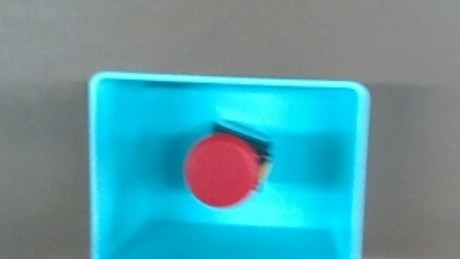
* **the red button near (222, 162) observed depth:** 0.313 m
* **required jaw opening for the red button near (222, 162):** 0.038 m
